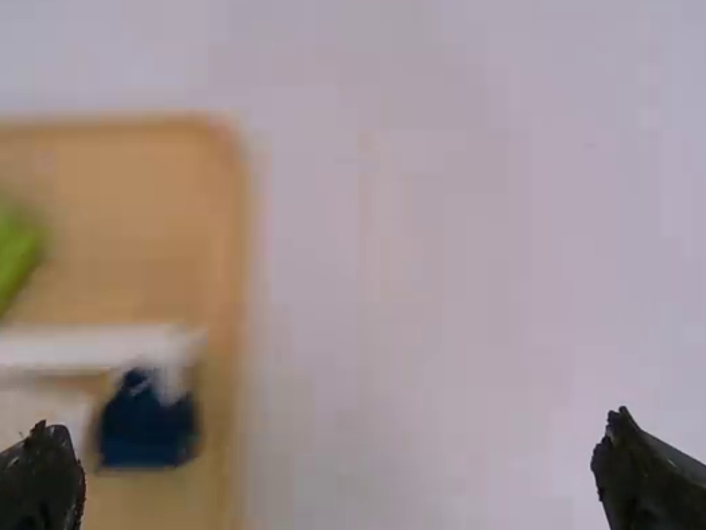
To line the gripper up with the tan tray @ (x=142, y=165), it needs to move 3.7 inches to the left.
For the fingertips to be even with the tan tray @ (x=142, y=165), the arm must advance 7.6 inches.
